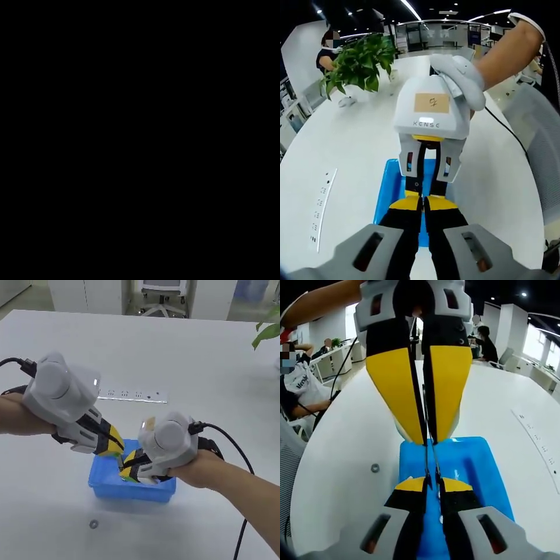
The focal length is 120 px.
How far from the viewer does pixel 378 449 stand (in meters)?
0.212

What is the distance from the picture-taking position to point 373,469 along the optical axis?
18.1 centimetres

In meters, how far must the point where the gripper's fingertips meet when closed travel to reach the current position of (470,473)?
0.079

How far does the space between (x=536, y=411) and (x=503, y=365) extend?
1.786 m

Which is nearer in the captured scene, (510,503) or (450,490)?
(450,490)

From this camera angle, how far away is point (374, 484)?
16.2 cm

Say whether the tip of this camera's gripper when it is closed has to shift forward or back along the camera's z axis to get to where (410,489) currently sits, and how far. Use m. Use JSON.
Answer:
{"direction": "back", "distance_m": 0.040}

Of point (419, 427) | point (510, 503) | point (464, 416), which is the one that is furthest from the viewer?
point (464, 416)

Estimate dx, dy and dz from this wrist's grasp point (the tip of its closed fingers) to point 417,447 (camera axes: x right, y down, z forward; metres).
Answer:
(-0.023, -0.027, 0.042)

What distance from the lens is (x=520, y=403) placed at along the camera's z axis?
13.29 inches

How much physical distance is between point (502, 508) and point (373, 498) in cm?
17.4

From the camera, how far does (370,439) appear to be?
0.748 feet

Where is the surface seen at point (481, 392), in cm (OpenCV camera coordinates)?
(20.2, -9.3, 37.0)

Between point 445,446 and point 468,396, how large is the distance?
0.240 m

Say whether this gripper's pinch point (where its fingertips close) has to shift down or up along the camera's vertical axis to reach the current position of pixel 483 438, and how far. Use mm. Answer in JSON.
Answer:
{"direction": "up", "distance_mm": 37}

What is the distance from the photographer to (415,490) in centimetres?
8.1

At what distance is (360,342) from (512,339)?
4.394 meters

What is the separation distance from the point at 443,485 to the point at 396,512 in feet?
0.149

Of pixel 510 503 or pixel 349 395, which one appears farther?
pixel 349 395

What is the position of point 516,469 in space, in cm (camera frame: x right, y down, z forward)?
(18.0, 9.5, 16.7)

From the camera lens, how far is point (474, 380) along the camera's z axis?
444 mm

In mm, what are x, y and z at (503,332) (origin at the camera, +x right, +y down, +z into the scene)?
(2519, -2834, 2478)

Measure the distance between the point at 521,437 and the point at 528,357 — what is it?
16.456ft

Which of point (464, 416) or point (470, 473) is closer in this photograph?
point (470, 473)

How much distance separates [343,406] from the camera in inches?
12.37

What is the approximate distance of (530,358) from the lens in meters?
2.721

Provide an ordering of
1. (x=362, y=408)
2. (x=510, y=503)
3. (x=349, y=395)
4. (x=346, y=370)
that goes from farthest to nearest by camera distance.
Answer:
(x=346, y=370) → (x=349, y=395) → (x=362, y=408) → (x=510, y=503)
